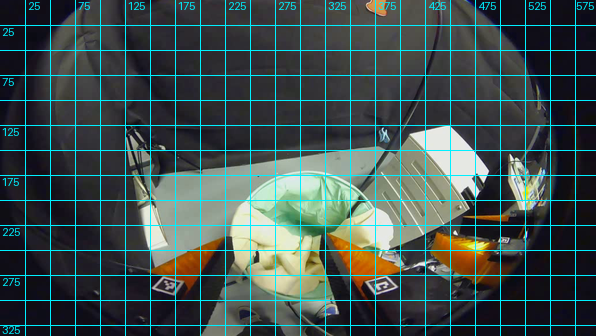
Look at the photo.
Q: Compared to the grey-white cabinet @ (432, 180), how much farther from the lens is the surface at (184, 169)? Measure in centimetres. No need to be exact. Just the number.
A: 43
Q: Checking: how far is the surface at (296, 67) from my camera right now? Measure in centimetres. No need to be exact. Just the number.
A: 60
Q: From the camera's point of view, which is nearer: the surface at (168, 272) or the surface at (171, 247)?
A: surface at (168, 272)
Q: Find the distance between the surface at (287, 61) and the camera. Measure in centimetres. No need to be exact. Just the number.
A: 57
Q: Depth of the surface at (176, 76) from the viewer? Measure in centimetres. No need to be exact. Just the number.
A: 49
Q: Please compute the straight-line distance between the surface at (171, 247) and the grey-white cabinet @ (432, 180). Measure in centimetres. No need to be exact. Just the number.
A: 118
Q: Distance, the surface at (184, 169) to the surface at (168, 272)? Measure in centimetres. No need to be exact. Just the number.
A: 108
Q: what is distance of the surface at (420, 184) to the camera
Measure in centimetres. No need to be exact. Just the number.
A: 59
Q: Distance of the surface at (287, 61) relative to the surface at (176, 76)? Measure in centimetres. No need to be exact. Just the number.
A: 42
